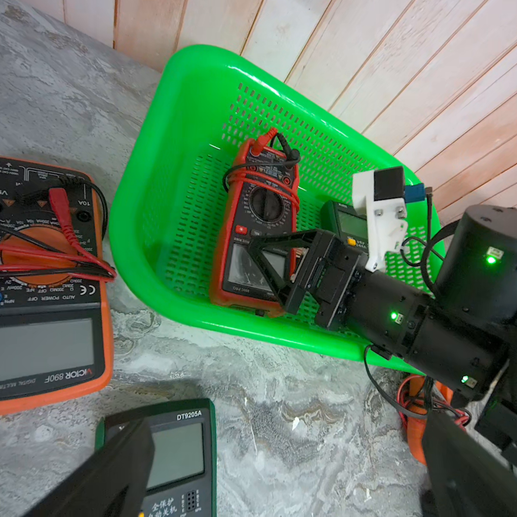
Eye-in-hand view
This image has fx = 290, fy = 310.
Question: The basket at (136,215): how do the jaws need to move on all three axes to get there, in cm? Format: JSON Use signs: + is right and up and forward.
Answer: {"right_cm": -10.4, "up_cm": 2.6, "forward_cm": 13.1}

